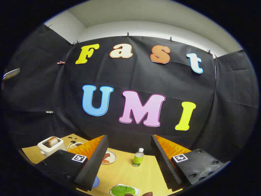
The distance from pixel (142, 57) to the small green bottle at (138, 158) is 89.7 cm.
Ranking pixel (208, 101) and the plate at (110, 159) by depth, the farther comes out as pixel (208, 101).
The camera depth at the small green bottle at (138, 158) is 43.3 cm.
Pixel (142, 57) appears at a camera distance of 72.2 cm.
Pixel (193, 61) sits 63.0 cm from the camera.
Pixel (199, 100) has a depth from the camera of 62.7 cm.
Pixel (199, 100) lies at a distance from the plate at (110, 159) of about 93.9 cm.
